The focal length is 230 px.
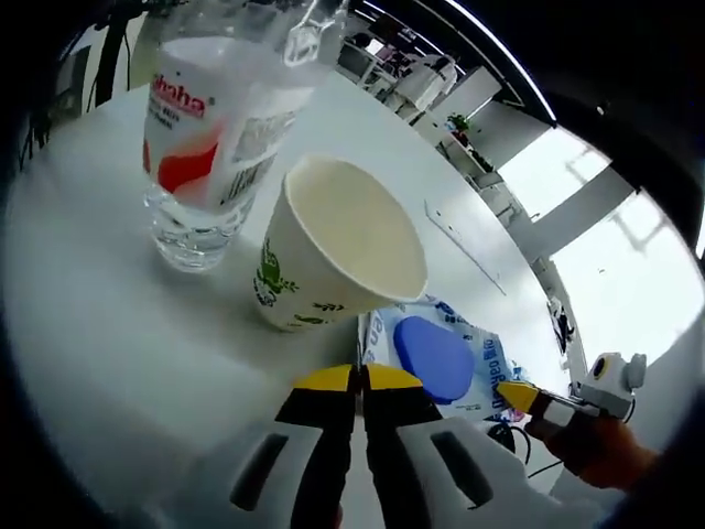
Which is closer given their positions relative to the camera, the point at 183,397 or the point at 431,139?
the point at 183,397

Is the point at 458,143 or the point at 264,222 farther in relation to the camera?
the point at 458,143

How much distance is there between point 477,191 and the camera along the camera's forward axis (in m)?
2.674

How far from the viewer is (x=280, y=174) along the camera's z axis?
0.648ft

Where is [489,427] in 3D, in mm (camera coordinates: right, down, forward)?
(162, 203, 200)

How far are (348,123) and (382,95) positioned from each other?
251.7 centimetres

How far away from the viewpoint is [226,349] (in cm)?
10.4

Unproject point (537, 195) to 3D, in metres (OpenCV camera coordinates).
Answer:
(2.751, -1.045, 2.712)

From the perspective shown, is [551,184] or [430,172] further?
[551,184]

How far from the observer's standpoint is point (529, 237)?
1426 millimetres

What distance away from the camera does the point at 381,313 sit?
0.181 m

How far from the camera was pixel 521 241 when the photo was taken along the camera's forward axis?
144.3 cm

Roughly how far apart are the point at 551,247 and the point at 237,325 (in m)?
3.249

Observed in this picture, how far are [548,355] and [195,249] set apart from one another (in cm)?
95.0

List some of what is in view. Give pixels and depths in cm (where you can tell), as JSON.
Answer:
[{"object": "water bottle", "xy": [212, 130]}, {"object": "white paper cup", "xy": [344, 256], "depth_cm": 12.4}]

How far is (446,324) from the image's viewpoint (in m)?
0.225

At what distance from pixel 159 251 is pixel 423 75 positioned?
2664 mm

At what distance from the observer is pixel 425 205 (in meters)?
0.378
